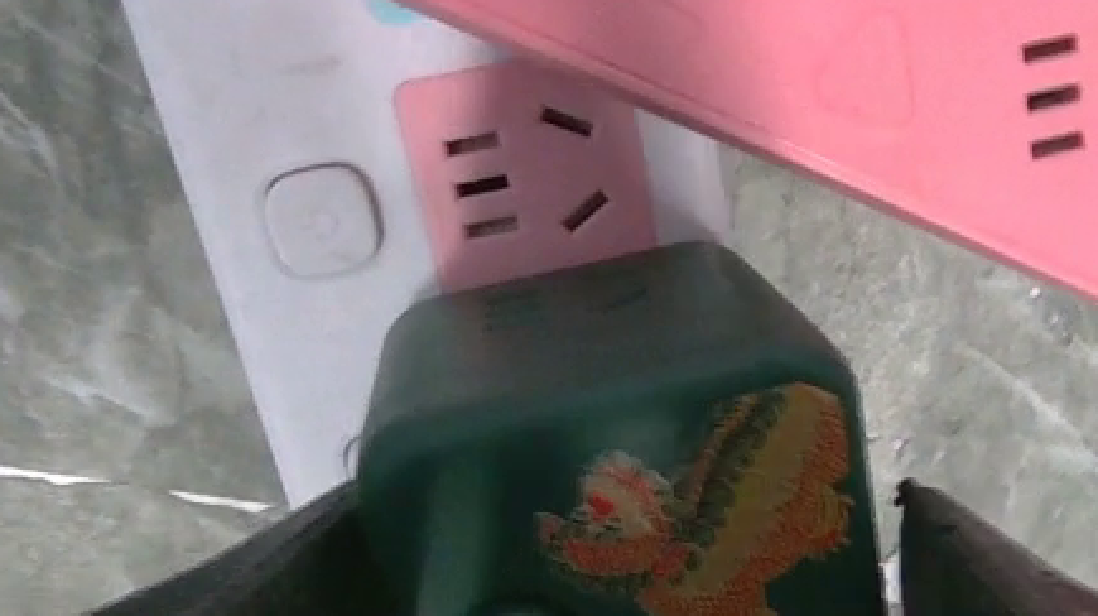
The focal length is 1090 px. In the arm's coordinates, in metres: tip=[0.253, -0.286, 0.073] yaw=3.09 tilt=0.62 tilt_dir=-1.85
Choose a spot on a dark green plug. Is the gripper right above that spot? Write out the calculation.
Dark green plug: at (617, 498)
Where the gripper would land: (646, 500)
Gap right in the picture ≈ -0.007 m
Gap up in the picture ≈ 0.013 m
Picture right, in the arm's axes = (cos(yaw), sin(yaw)) = (cos(3.09), sin(3.09)) = (-0.999, 0.052)
Picture up, in the arm's axes = (-sin(yaw), cos(yaw)) = (-0.052, -0.999)
Move = gap right · picture right + gap up · picture up = -0.007 · (-0.999, 0.052) + 0.013 · (-0.052, -0.999) = (0.006, -0.013) m
Goal = tip + move = (0.253, -0.286) + (0.006, -0.013) = (0.259, -0.299) m
Distance to move = √(0.006² + (-0.013)²) = 0.014 m
Lined up (within 0.02 m)? 0.014 < 0.02, so yes
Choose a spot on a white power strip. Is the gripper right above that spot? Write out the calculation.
White power strip: at (281, 56)
Where the gripper would land: (646, 500)
Gap right in the picture ≈ -0.048 m
Gap up in the picture ≈ 0.058 m
Picture right, in the arm's axes = (cos(yaw), sin(yaw)) = (cos(3.09), sin(3.09)) = (-0.999, 0.052)
Picture up, in the arm's axes = (-sin(yaw), cos(yaw)) = (-0.052, -0.999)
Move = gap right · picture right + gap up · picture up = -0.048 · (-0.999, 0.052) + 0.058 · (-0.052, -0.999) = (0.045, -0.060) m
Goal = tip + move = (0.253, -0.286) + (0.045, -0.060) = (0.298, -0.346) m
Distance to move = √(0.045² + (-0.060)²) = 0.075 m
Lined up (within 0.02 m)? 0.075 ≥ 0.02, so no
